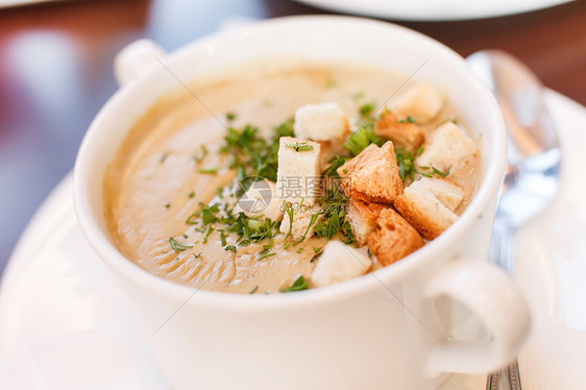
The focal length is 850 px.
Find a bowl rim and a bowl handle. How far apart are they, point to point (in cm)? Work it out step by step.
Bowl rim: at (308, 294), depth ≈ 19.9 cm
Bowl handle: at (488, 310), depth ≈ 19.4 cm
Gap in the image plane ≈ 4.1 cm
Depth gap = 19.9 − 19.4 = 0.5 cm
Total distance = √(gap in the image plane² + depth gap²) = √(4.1² + 0.5²) = 4.1 cm
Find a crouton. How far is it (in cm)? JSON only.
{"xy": [430, 205], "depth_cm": 22.5}
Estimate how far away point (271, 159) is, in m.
0.278
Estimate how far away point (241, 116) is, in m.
0.308
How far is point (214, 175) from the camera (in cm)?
27.8
